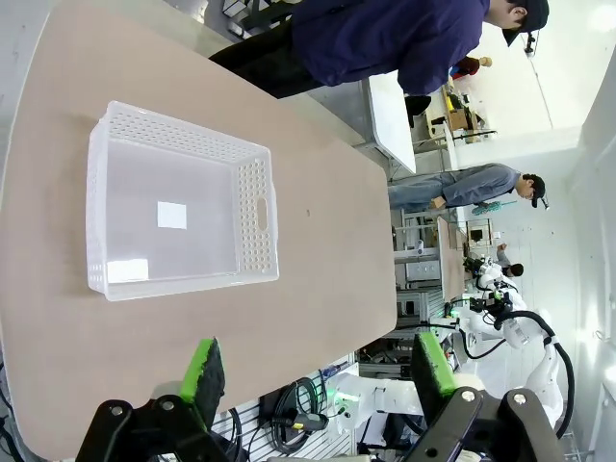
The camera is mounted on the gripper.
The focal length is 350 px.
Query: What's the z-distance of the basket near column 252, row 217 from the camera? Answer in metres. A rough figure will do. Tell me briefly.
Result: From the lens, the basket near column 252, row 217 is about 0.55 m away.
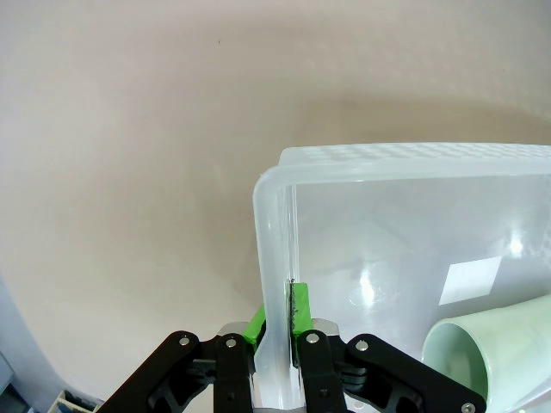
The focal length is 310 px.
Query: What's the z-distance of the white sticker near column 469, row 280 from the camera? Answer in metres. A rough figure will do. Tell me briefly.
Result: From the lens, the white sticker near column 469, row 280 is about 0.21 m away.
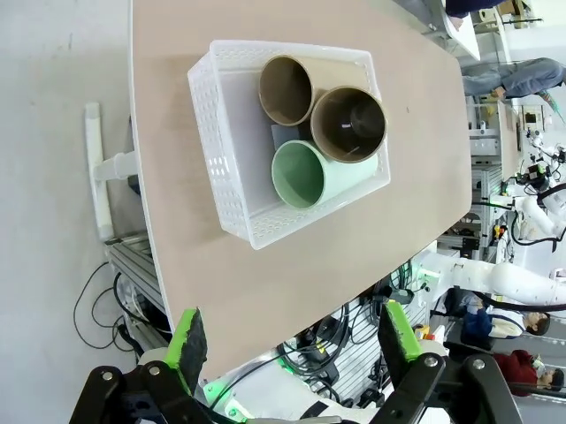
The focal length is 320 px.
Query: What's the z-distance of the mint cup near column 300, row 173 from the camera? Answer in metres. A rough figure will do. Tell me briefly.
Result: From the lens, the mint cup near column 300, row 173 is about 0.43 m away.
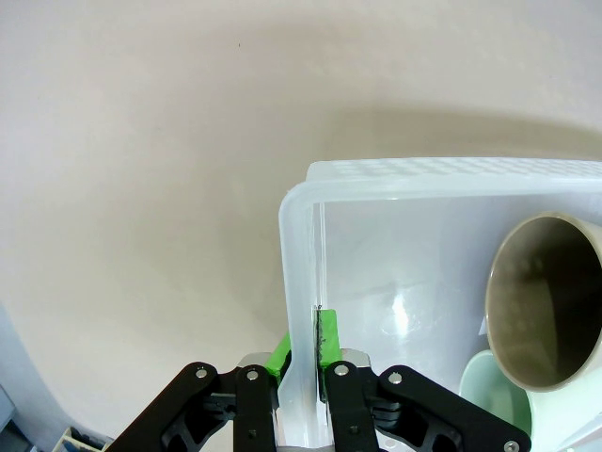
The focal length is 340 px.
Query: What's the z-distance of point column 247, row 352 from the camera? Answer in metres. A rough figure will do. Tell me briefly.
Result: From the lens, point column 247, row 352 is about 0.25 m away.
